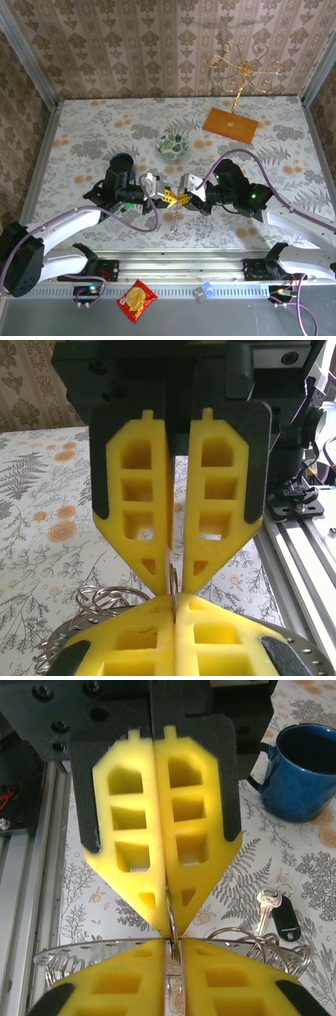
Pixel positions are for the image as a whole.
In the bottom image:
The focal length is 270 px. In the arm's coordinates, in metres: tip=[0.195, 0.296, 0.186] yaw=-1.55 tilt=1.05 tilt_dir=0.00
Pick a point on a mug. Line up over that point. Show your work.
Mug: pixel (312, 764)
Going straight down, the gripper lands at: (174, 952)
Gap right in the picture ≈ 0.185 m
Gap up in the picture ≈ 0.256 m
Picture right, in the arm's axes = (cos(yaw), sin(yaw)) = (cos(-1.55), sin(-1.55)) = (0.021, -1.000)
Picture up, in the arm's axes = (-sin(yaw), cos(yaw)) = (1.000, 0.021)
Move = gap right × picture right + gap up × picture up = 0.185 × (0.021, -1.000) + 0.256 × (1.000, 0.021) = (0.260, -0.180) m
New position = tip + move = (0.195, 0.296) + (0.260, -0.180) = (0.455, 0.116) m
Length of the move = √(0.260² + (-0.180)²) = 0.316 m
Lined up before the move (within 0.02 m)? 0.316 ≥ 0.02, so no
